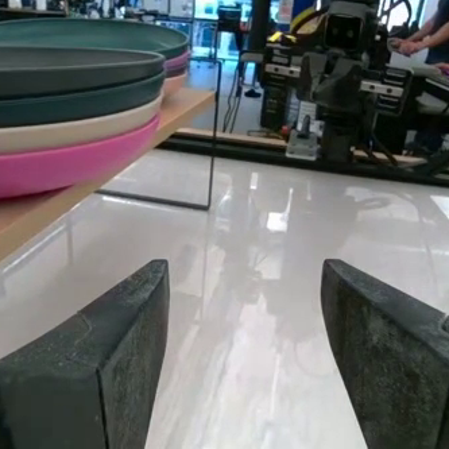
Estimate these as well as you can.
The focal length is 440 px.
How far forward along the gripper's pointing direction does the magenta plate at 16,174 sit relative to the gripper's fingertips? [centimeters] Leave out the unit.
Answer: 8.0
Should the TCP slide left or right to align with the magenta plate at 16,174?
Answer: left
